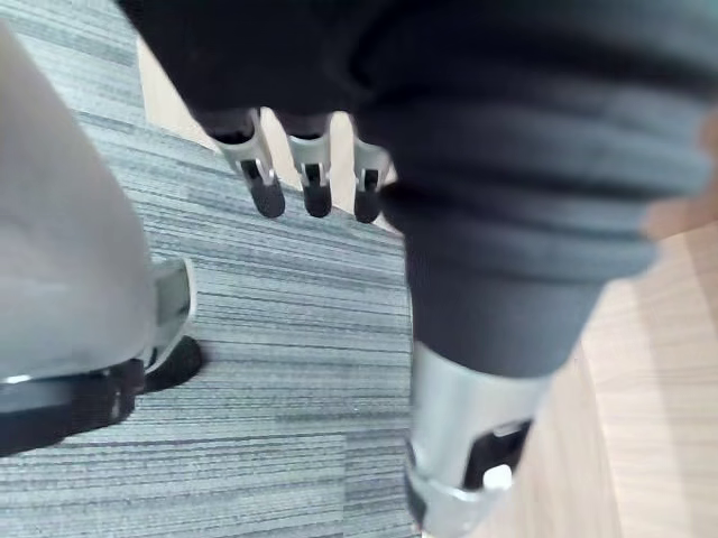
I'd like the distance from the camera to point (579,356). Reply in plain English.
=> 578 mm or so.
Point (264,239) is how far from the camera? Reply in plain English.
=> Around 491 mm.
Verify: point (336,508) has smaller depth from the camera than point (206,161). Write 1 for yes and 0 for no.
=> 1
Does point (199,260) appear deeper in the image than point (294,137)? Write 1 for yes and 0 for no.
=> 1
What's the depth to point (684,438)? Reply in plain English.
=> Looks like 448 mm.
From point (579,356), how far is point (199,260)? Reply in plain English.
=> The distance is about 623 mm.
